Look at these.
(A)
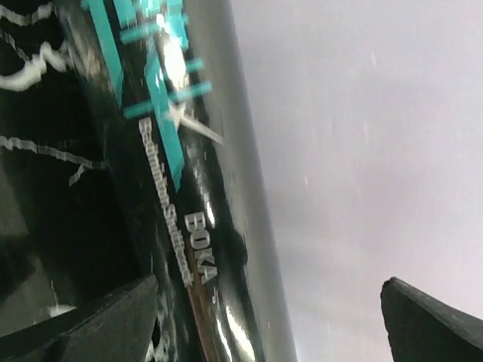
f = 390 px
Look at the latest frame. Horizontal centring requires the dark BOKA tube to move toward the right.
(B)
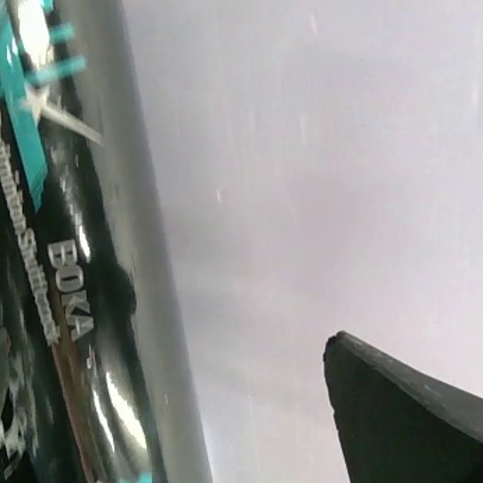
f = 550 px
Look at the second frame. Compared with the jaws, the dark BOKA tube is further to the left in the image.
